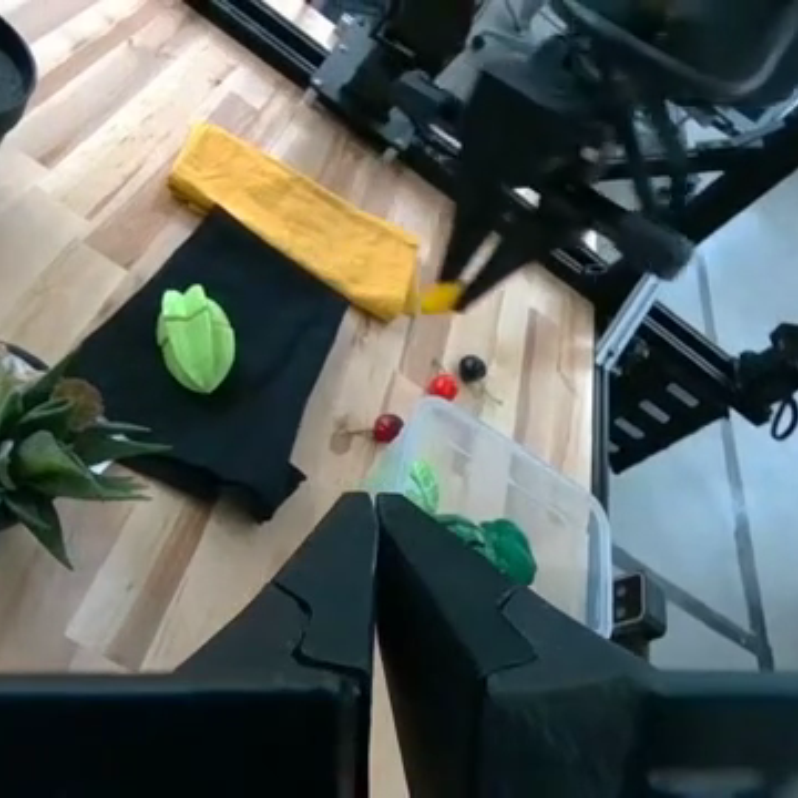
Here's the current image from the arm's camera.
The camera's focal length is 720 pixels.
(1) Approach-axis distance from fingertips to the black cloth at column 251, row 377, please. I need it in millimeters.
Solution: about 394 mm
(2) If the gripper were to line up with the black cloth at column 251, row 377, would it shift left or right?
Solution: left
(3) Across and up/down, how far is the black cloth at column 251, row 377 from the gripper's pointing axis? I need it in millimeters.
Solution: 60 mm left / 102 mm down
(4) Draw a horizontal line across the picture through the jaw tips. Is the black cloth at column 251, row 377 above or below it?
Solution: above
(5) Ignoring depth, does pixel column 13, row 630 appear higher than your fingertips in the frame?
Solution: no
